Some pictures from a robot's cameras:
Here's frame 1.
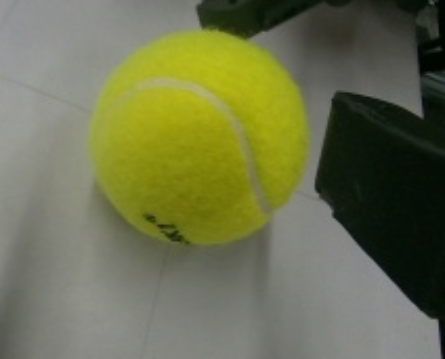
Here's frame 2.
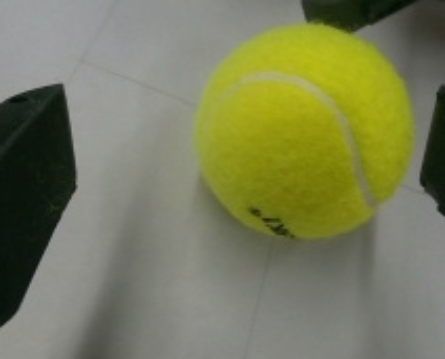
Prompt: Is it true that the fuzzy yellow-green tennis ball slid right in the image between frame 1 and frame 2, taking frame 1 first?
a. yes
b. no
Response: a.

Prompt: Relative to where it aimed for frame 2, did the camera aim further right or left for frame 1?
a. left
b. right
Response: b.

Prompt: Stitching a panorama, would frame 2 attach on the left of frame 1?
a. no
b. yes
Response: b.

